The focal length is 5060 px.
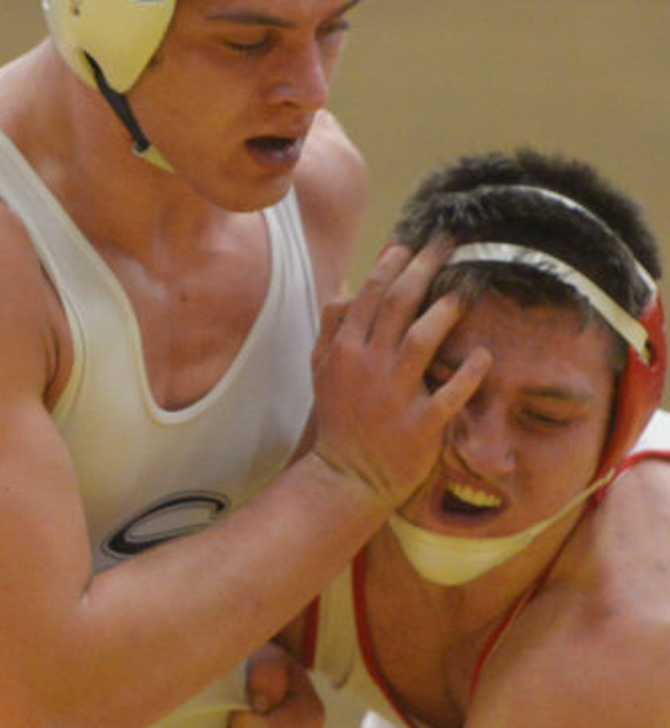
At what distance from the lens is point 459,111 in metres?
22.1

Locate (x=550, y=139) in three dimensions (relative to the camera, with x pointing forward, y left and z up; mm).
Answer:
(22024, -934, 973)

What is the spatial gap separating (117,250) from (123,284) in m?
0.08

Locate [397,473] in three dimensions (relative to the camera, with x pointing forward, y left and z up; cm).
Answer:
(588, -7, -13)

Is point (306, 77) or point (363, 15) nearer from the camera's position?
point (306, 77)

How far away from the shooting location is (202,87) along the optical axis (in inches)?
231

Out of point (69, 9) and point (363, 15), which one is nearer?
point (69, 9)

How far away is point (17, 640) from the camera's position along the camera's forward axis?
18.5ft

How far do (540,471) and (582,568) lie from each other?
0.27 meters

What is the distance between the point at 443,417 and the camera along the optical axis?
19.2ft

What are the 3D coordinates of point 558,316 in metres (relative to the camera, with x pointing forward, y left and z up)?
(6.02, -0.27, 0.06)

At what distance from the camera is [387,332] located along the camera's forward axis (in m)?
6.00

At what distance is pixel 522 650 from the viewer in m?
6.17

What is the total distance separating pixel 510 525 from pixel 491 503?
0.06 metres

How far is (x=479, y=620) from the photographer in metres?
6.59

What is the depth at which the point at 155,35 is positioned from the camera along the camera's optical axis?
5818 mm

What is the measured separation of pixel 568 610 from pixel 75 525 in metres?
0.75

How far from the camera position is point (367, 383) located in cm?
594

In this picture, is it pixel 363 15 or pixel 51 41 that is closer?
pixel 51 41

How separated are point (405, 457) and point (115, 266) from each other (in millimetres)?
494

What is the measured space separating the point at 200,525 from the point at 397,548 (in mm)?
378
